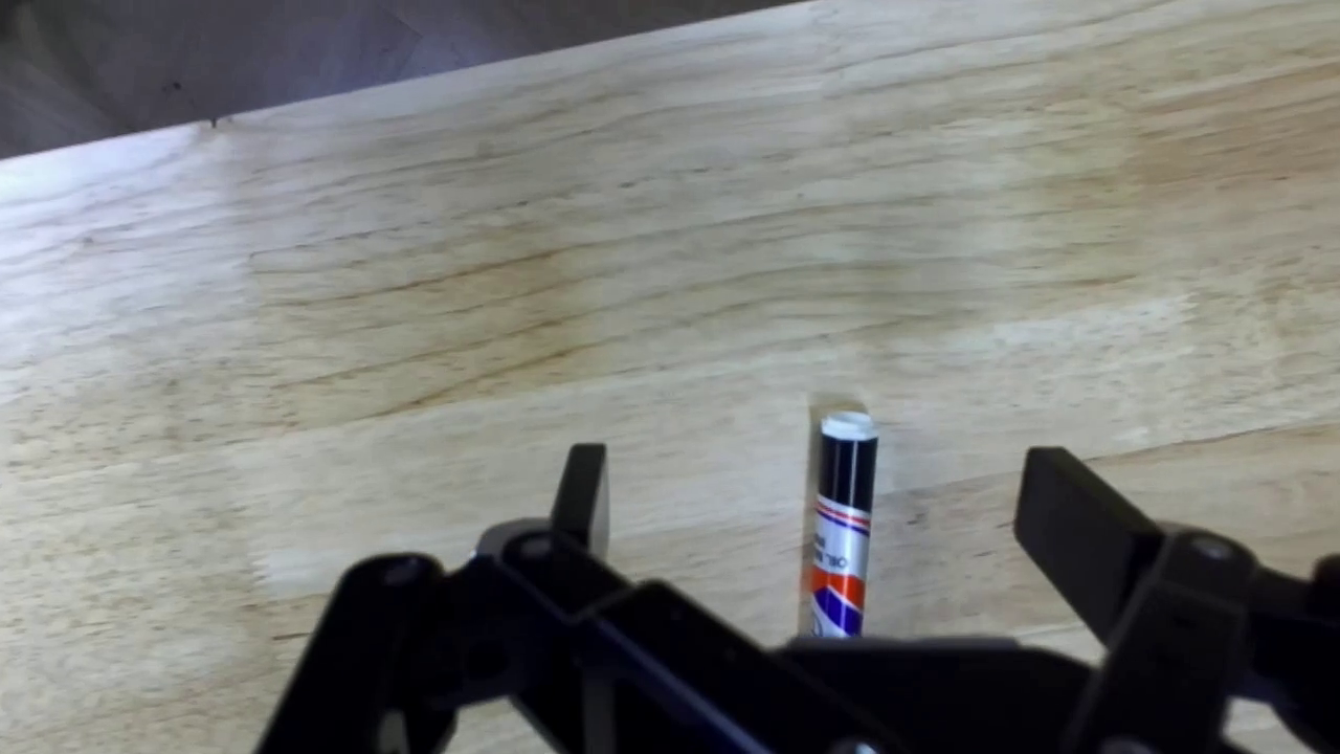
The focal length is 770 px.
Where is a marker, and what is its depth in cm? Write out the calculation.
Location: (849, 433)
Edge pixels: (815, 522), (870, 526)
Apparent size = √((870 - 815)² + (526 - 522)²) = 55 px
Actual size ≈ 1.5 cm
Distance from the camera = focal length · actual size / apparent size = 770 · 1.5 / 55 = 21.0 cm
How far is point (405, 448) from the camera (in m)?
0.225
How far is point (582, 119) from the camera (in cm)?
20.4
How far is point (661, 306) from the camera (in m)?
0.215
